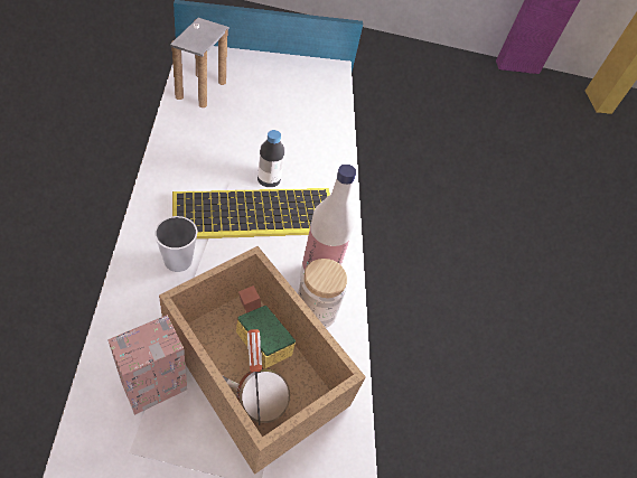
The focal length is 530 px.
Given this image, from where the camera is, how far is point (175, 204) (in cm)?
113.2

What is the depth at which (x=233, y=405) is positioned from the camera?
77.4 centimetres

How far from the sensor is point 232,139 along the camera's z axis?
1.308m

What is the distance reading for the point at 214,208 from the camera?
1137 millimetres

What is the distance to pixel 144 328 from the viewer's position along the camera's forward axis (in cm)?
78.5

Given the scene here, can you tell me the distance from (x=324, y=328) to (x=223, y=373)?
7.94 inches

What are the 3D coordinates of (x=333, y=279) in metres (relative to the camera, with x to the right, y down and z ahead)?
(0.024, 0.070, 0.936)

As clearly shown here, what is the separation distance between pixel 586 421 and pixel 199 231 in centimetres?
147.7

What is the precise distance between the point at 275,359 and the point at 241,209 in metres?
0.389

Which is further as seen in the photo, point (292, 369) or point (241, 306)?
point (241, 306)

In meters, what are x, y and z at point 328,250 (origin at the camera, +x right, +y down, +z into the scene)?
(0.017, 0.020, 0.960)

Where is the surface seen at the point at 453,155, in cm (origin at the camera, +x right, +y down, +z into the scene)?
(64.0, -40.1, 258.9)

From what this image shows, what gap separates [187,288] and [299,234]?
33.2 centimetres

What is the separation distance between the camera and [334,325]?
1.027m

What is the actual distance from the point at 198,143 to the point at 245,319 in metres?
0.559

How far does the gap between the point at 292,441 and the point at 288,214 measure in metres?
0.493

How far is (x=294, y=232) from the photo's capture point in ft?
3.732

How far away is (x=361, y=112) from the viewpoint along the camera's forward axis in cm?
269.1

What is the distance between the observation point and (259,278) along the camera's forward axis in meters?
0.985
